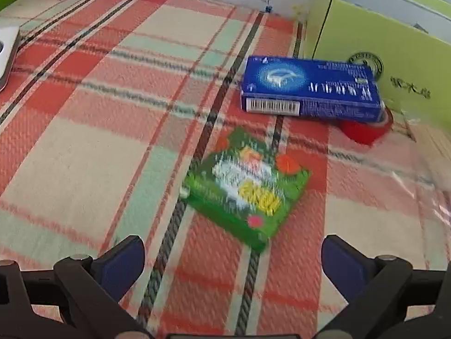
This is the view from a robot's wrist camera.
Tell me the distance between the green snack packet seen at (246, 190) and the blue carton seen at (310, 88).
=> 4.2 in
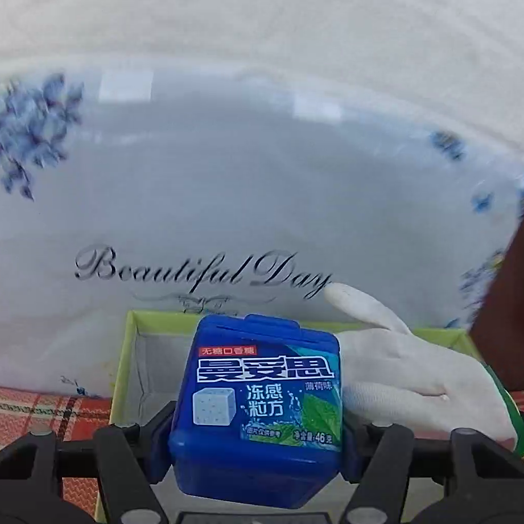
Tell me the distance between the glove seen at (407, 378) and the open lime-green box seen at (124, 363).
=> 6.5 in
